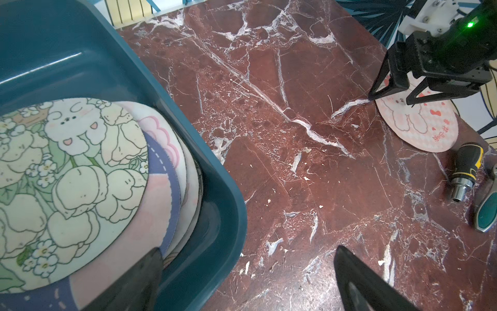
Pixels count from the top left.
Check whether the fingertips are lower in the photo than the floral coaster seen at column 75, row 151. Yep.
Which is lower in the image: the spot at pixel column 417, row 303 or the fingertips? The spot at pixel column 417, row 303.
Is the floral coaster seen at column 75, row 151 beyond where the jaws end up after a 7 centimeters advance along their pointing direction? Yep.
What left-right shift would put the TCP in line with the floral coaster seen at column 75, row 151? 0.180 meters to the left.
